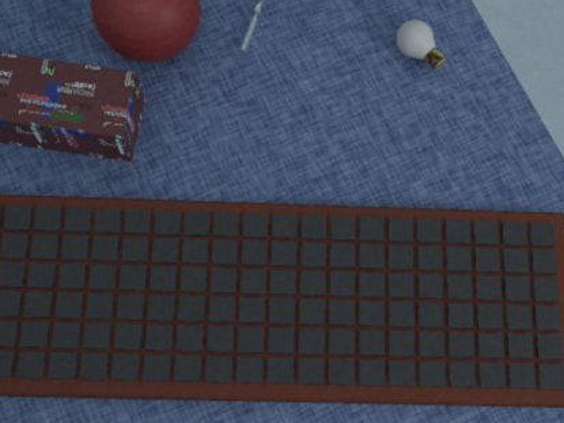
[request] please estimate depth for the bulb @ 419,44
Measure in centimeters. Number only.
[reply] 63.2
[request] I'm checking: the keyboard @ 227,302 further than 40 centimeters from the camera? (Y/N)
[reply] Y
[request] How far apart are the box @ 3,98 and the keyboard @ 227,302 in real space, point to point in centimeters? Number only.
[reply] 19.5
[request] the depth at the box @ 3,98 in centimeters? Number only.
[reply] 59.4
